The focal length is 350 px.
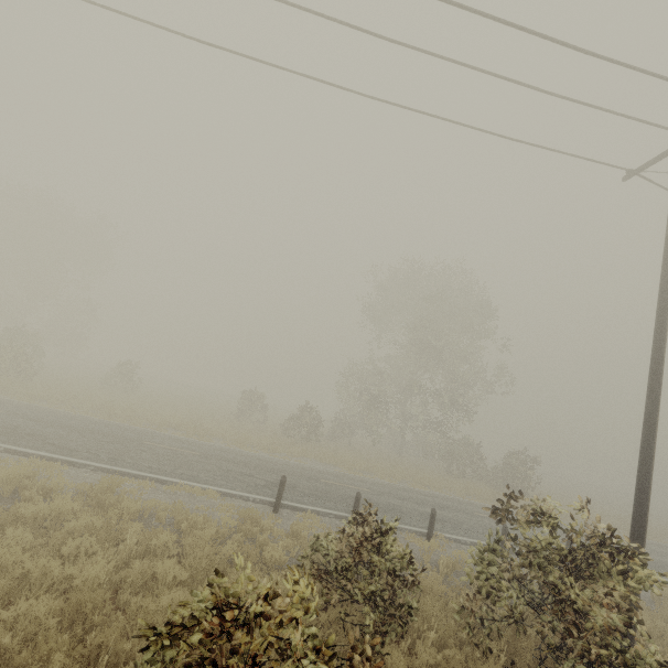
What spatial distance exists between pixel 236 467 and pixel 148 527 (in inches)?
236

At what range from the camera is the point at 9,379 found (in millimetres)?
19013

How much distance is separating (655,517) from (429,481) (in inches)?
1212

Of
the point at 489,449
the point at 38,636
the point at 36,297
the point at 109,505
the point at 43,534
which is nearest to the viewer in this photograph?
the point at 38,636

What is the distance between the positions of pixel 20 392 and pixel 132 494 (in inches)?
562

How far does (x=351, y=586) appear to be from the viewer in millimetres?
5435

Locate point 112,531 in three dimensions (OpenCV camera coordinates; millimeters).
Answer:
(-4269, 3825, 6976)

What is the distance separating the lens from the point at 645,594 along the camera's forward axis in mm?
11692

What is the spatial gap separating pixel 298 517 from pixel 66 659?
7669mm

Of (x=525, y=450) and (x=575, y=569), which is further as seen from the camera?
(x=525, y=450)

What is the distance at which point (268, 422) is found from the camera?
33588 mm

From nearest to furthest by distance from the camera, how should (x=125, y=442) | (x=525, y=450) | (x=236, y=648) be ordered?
(x=236, y=648) → (x=125, y=442) → (x=525, y=450)

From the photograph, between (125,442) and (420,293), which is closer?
(125,442)

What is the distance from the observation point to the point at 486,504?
65.9 feet

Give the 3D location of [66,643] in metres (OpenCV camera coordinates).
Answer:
(-2.84, 3.29, 3.87)

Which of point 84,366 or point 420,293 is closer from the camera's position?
point 420,293

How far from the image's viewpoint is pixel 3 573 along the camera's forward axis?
508 centimetres

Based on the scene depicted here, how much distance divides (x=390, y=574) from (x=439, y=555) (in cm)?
626

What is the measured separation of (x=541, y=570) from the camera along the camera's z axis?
201 inches

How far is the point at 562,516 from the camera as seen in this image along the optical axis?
23563 millimetres
